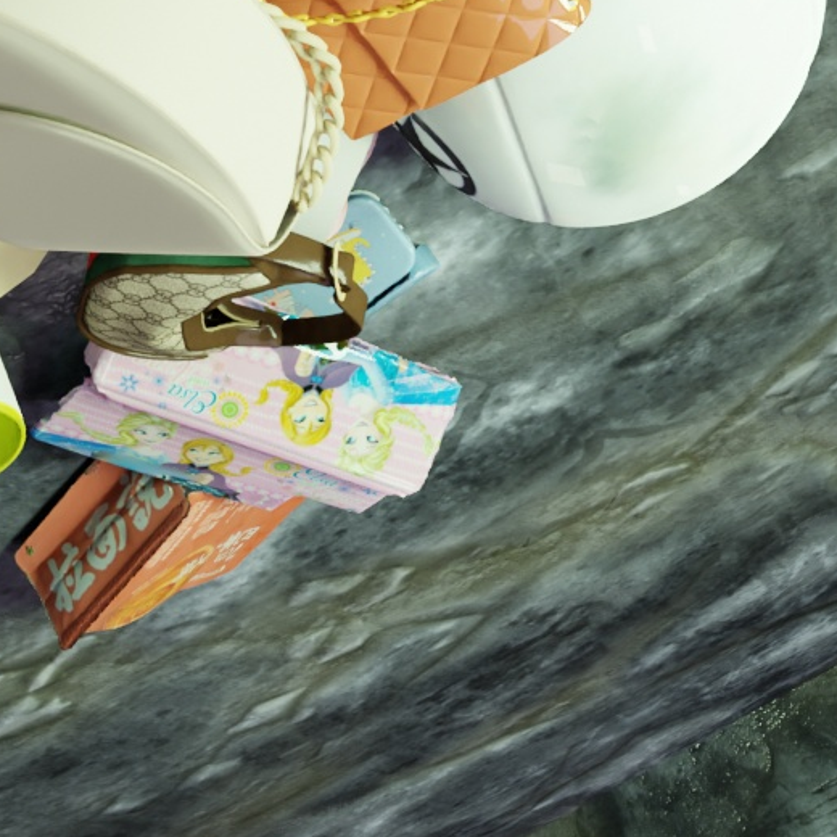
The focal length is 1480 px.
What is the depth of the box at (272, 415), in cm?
89.1
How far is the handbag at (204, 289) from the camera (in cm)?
71.9
